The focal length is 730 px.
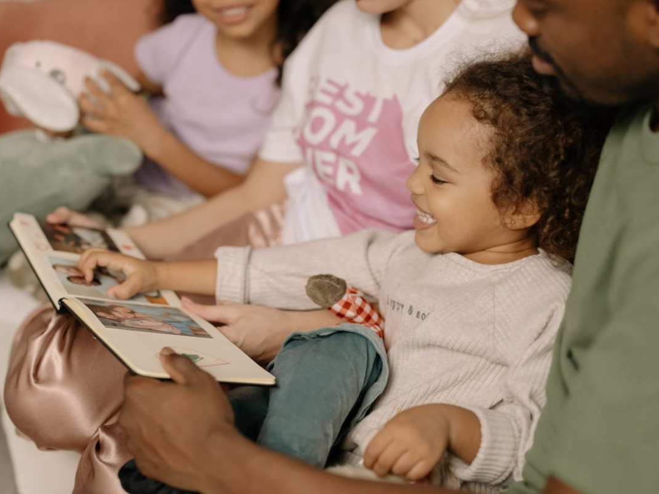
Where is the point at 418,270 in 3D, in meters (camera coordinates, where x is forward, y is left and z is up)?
(1.10, -0.13, -0.03)

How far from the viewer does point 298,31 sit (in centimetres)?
161

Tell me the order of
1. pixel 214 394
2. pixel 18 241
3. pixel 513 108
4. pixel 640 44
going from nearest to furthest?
pixel 640 44 → pixel 214 394 → pixel 513 108 → pixel 18 241

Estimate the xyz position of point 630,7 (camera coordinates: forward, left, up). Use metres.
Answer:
(0.64, -0.26, 0.21)

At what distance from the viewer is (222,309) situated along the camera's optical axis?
1163 mm

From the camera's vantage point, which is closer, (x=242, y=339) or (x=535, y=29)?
(x=535, y=29)

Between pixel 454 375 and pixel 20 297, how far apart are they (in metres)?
0.95

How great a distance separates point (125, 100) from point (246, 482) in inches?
42.4

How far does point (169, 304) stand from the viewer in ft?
3.86

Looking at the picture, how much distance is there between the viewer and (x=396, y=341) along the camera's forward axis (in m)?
1.05

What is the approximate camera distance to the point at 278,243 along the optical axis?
146 cm

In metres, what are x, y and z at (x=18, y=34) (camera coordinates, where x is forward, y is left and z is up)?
(1.75, 0.75, 0.51)

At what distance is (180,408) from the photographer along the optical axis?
809mm

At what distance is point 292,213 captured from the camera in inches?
57.0

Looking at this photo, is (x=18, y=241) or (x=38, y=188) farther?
(x=38, y=188)

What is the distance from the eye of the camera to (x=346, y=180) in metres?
1.32

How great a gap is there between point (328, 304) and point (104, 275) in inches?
14.9

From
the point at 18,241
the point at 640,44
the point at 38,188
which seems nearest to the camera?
the point at 640,44

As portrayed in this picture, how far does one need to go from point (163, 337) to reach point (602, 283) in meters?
0.56

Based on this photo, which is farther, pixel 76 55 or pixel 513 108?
pixel 76 55

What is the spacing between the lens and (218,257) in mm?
1222

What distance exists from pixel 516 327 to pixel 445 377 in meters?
0.11

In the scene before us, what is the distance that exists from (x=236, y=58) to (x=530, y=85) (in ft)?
2.76
